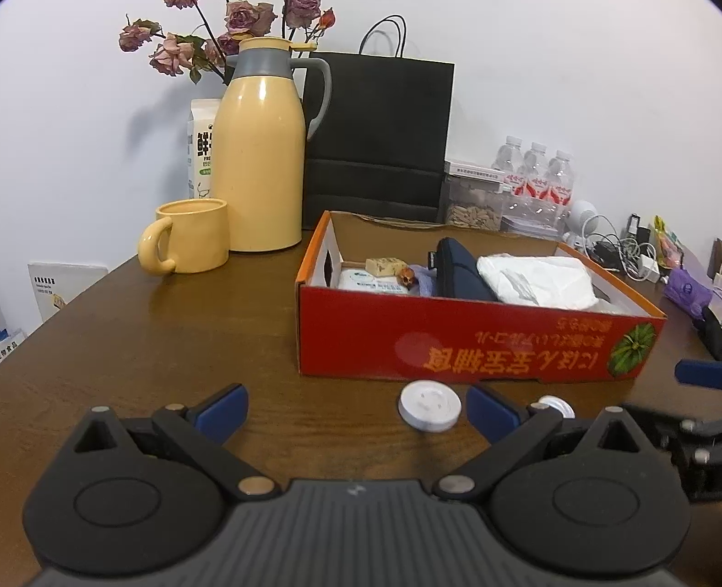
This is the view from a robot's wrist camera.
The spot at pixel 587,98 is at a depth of 55.9cm.
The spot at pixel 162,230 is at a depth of 32.8cm.
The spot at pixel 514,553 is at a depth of 3.9cm.
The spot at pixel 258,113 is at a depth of 38.4cm.
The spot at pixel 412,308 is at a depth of 20.7cm.
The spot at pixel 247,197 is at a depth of 42.1cm.
